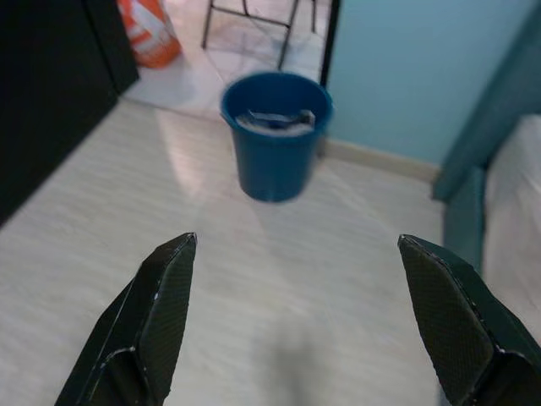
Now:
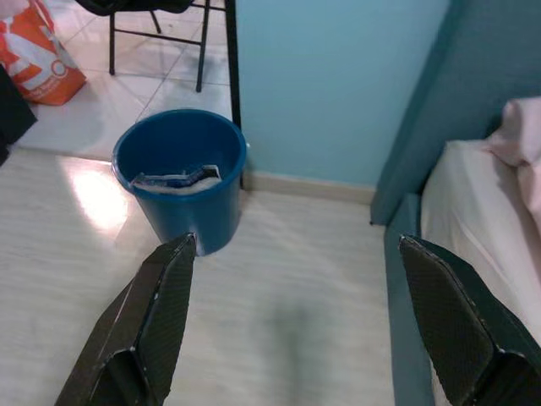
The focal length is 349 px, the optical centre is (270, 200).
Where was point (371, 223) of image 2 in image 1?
[431, 199]
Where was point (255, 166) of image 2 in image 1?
[331, 133]
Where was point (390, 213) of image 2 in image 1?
[451, 190]
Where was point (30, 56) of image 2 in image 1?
[145, 22]
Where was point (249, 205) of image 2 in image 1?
[320, 169]
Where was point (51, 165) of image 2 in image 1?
[151, 115]
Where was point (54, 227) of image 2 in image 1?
[151, 165]
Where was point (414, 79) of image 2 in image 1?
[498, 58]
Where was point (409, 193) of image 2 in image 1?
[477, 167]
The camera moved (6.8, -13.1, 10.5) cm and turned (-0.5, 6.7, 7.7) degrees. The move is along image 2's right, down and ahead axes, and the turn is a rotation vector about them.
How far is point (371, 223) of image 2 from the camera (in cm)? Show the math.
Match in image 1: (431, 199)
Lens distortion: small
Corrected for the turn = (431, 199) rotated by (0.5, -6.7, -7.7) degrees = (382, 178)
Parallax in y = 178 - 223 = -45 px
Pixels from centre = 178 - 200 = -22 px
Depth = (focal length · move down - pixels from centre · move ahead) / parallax = (349 · (-13.1) - (-22) · 10.5) / (-45) = (-4571.9 - (-231)) / (-45) = -4340.9 / (-45) = 96.5 cm
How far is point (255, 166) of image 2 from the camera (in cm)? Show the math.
Match in image 1: (331, 133)
Lens distortion: small
Corrected for the turn = (331, 133) rotated by (0.5, -6.7, -7.7) degrees = (280, 126)
Parallax in y = 126 - 166 = -40 px
Pixels from centre = 126 - 200 = -74 px
Depth = (focal length · move down - pixels from centre · move ahead) / parallax = (349 · (-13.1) - (-74) · 10.5) / (-40) = (-4571.9 - (-777)) / (-40) = -3794.9 / (-40) = 94.9 cm
